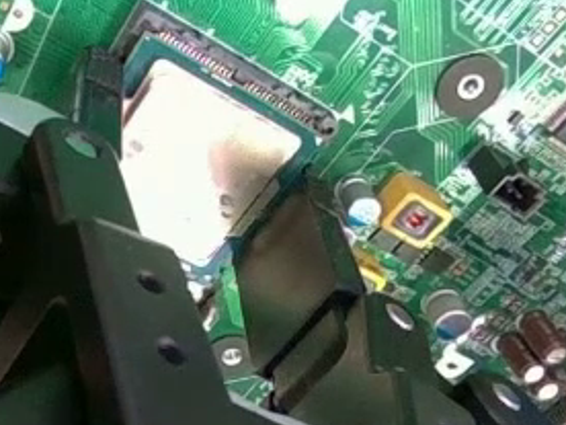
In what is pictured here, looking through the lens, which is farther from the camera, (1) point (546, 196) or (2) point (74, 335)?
(1) point (546, 196)

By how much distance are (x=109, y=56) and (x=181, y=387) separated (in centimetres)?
7.5

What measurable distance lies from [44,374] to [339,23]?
89mm

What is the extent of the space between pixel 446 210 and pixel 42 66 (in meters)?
0.079

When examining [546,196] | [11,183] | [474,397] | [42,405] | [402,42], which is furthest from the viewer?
[546,196]

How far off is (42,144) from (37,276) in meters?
0.021

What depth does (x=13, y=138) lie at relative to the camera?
0.119 meters

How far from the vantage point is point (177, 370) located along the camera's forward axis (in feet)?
0.265

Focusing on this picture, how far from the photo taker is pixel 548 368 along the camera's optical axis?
0.616 feet

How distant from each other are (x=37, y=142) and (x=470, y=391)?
2.97 inches

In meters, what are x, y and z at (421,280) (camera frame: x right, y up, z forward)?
(0.029, -0.015, 0.180)

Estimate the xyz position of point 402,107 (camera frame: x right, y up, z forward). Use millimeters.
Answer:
(21, 19, 157)

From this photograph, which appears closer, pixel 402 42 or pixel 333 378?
pixel 333 378

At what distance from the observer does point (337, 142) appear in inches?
6.26

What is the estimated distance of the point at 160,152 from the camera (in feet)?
0.478

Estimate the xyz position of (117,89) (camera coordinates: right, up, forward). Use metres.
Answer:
(-0.027, 0.020, 0.132)

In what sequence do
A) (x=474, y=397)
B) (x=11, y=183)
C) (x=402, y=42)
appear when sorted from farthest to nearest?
(x=402, y=42) → (x=474, y=397) → (x=11, y=183)

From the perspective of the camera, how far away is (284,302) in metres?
0.142

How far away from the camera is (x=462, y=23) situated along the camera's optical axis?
0.150 metres

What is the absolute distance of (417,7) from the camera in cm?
14.7

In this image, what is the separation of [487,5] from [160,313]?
0.089 metres

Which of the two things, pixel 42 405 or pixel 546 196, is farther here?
pixel 546 196

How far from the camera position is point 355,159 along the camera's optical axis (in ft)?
0.529
